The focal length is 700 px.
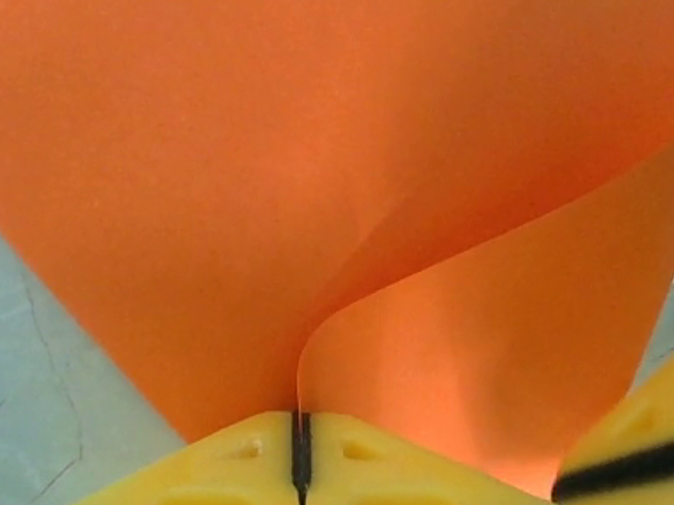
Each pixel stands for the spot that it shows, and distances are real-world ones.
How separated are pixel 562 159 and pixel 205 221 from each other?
5.1 centimetres

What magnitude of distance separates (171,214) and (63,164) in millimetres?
13

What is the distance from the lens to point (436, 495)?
2.84 inches

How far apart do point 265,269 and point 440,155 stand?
1.08 inches

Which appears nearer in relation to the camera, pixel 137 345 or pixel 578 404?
pixel 137 345

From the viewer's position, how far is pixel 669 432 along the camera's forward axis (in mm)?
89

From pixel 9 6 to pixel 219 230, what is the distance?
0.034m

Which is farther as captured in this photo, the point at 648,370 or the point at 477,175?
the point at 648,370

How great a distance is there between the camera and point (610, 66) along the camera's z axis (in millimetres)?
99

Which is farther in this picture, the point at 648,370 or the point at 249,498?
the point at 648,370

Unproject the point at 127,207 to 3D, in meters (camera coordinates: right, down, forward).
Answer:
(-0.024, -0.005, 0.079)

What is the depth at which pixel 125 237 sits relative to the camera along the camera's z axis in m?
0.080

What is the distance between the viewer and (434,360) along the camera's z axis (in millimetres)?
100

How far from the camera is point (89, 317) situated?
0.081 metres

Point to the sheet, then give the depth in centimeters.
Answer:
(274, 63), 8.0 centimeters

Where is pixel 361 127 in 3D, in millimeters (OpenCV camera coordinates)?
(3, -16, 87)

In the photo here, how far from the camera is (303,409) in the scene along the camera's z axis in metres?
0.095

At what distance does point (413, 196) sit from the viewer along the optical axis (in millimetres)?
92
